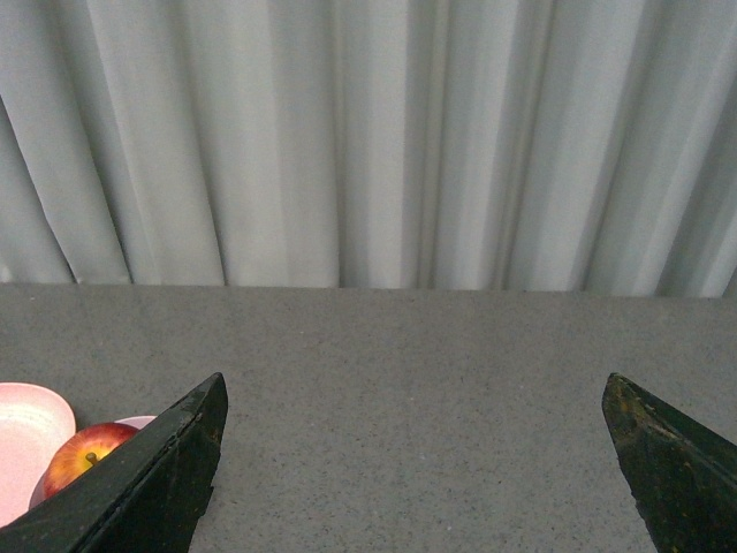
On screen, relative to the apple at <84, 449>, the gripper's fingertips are higher.
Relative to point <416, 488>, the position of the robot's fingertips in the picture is higher.
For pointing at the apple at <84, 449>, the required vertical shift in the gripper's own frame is down.
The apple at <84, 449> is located 0.332 m from the end effector's fingertips.
